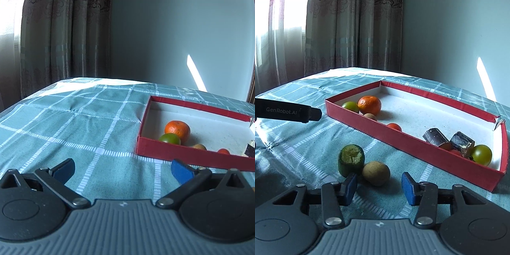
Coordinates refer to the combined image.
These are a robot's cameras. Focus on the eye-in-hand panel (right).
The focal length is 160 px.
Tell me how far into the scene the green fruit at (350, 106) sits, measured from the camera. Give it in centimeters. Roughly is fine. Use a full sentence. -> The green fruit at (350, 106) is at a depth of 27 cm.
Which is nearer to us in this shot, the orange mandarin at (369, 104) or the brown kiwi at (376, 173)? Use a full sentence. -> Comparing the orange mandarin at (369, 104) with the brown kiwi at (376, 173), the nearer to the camera is the brown kiwi.
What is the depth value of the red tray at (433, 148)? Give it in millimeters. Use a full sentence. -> From where the picture was taken, the red tray at (433, 148) is about 178 mm away.
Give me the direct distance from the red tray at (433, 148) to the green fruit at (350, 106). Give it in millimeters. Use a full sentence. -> The green fruit at (350, 106) lies at a distance from the red tray at (433, 148) of about 159 mm.
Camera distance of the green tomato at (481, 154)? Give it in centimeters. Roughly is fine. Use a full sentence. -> The camera is separated from the green tomato at (481, 154) by 17 cm.
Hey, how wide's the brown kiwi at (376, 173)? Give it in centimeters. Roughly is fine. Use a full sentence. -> Width-wise, the brown kiwi at (376, 173) comes in at 3 cm.
